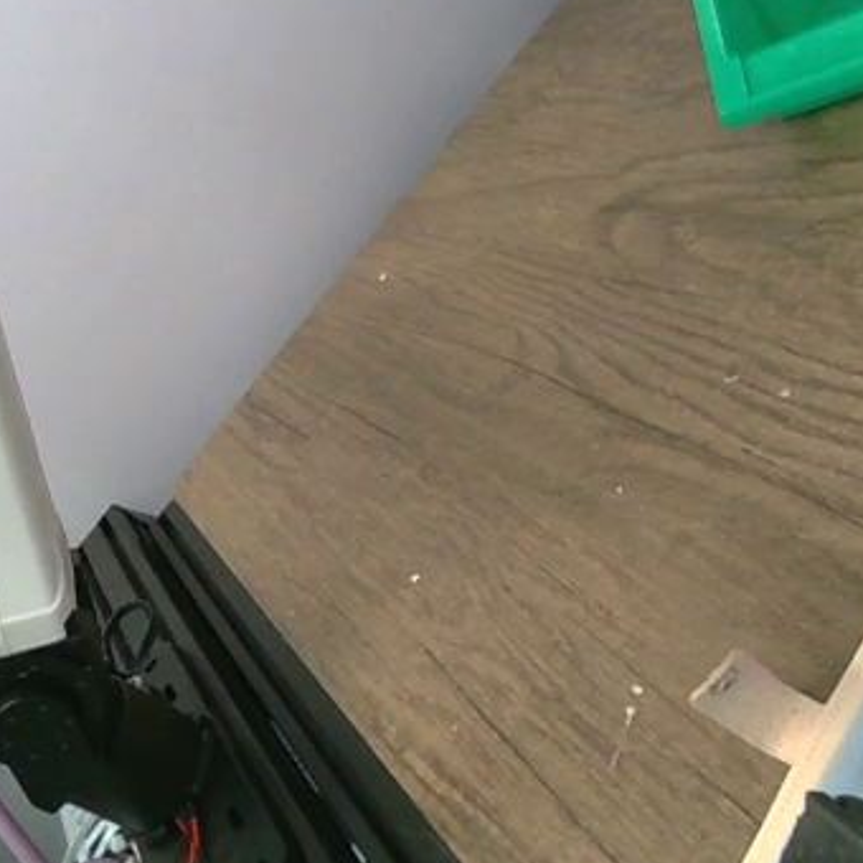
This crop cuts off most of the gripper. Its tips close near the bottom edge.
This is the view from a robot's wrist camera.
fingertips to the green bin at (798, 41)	7.8 in right; 2.8 in up; 15.2 in forward
